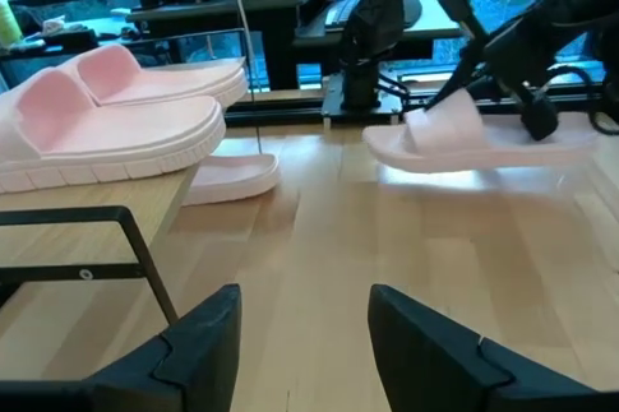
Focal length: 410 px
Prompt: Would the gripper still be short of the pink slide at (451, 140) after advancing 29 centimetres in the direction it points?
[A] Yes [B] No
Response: A

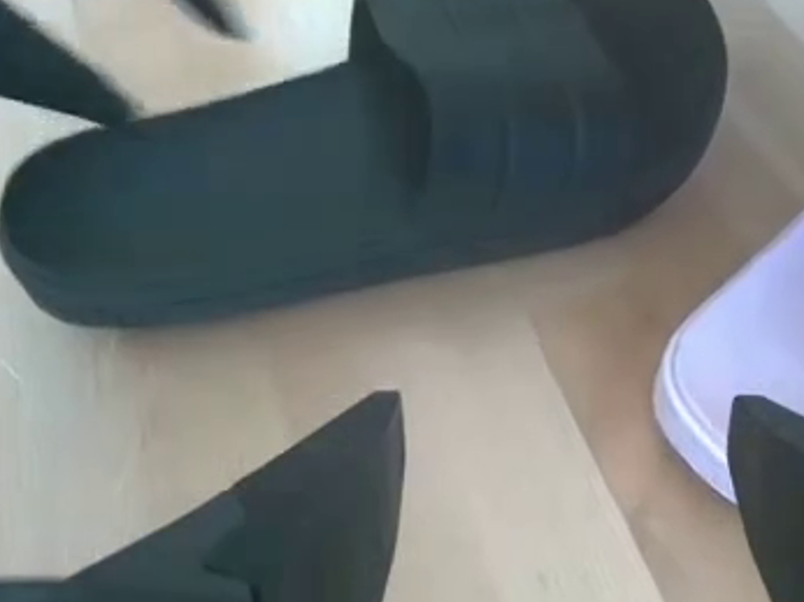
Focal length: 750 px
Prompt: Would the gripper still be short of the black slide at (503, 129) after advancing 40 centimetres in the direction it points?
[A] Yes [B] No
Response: B

